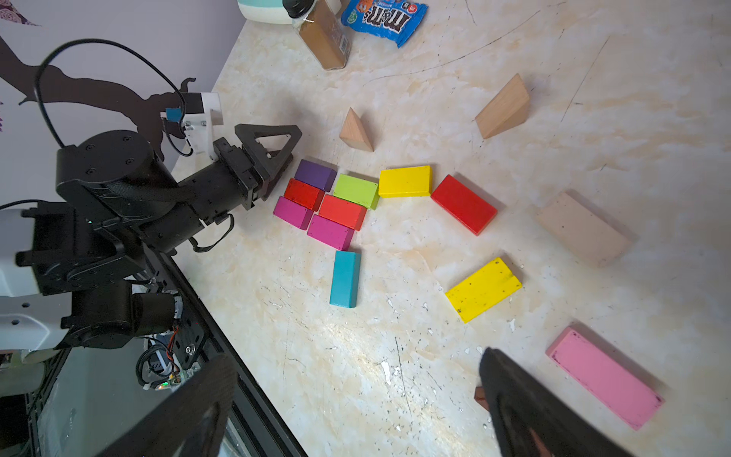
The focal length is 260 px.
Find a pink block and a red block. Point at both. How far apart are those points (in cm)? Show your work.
Pink block: pixel (620, 391), depth ≈ 18.7 cm
Red block: pixel (463, 203), depth ≈ 26.5 cm
Gap across the image ≈ 15.6 cm
Depth gap = 26.5 − 18.7 = 7.8 cm
Straight-line distance = √(gap across the image² + depth gap²) = √(15.6² + 7.8²) = 17.4 cm
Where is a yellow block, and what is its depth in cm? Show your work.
Location: (493, 281)
Edges: (455, 309), (511, 271)
Size in pixels = √((511 − 455)² + (309 − 271)²) = 68 px
True size ≈ 6.0 cm
Depth = focal length × true size / size in pixels = 260 × 6.0 / 68 = 22.9 cm
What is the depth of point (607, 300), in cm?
21.2
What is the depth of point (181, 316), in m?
0.441
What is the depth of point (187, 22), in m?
0.563
